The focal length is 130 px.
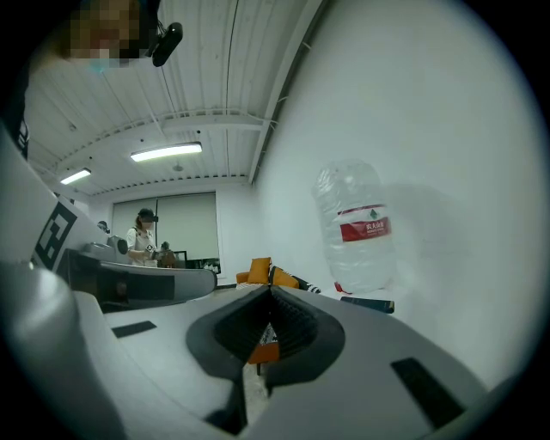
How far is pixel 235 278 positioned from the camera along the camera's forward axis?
2.858m

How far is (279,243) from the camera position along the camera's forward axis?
1.846m

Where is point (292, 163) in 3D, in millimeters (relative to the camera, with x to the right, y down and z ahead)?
(210, -621, 1304)

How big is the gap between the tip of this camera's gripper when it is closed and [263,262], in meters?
2.255

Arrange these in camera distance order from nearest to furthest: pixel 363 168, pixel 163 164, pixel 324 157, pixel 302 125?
pixel 363 168 < pixel 324 157 < pixel 302 125 < pixel 163 164

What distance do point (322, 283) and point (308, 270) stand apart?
0.220 meters

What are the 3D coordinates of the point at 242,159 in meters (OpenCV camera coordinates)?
(-0.638, -1.338, 2.578)

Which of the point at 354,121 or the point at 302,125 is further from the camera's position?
the point at 302,125

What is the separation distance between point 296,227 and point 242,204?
2.132 metres

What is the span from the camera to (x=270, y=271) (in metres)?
2.115

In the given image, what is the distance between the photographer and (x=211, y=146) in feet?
6.651

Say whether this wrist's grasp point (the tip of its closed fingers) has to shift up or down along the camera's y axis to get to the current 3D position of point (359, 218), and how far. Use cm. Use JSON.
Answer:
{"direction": "up", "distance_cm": 6.3}

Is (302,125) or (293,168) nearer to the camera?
(302,125)

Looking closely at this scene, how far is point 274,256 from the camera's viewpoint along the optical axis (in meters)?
2.118

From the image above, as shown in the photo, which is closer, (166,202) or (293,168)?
(293,168)

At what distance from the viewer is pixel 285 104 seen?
49.54 inches

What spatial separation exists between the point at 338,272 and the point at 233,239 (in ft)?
9.191

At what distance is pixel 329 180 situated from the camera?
421 millimetres

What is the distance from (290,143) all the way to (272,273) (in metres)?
1.847

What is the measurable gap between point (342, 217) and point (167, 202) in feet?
12.813

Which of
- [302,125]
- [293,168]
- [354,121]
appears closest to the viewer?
[354,121]

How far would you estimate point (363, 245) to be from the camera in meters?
0.342

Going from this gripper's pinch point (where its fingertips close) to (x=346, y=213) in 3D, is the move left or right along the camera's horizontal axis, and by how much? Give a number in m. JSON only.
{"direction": "right", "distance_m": 0.237}

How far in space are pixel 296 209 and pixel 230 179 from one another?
2472mm

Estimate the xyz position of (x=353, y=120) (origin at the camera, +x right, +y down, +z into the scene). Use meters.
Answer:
(0.444, -0.558, 0.539)

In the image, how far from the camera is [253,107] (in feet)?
4.685

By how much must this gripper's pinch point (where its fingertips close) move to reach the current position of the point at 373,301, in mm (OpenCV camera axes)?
(313, 188, 195)
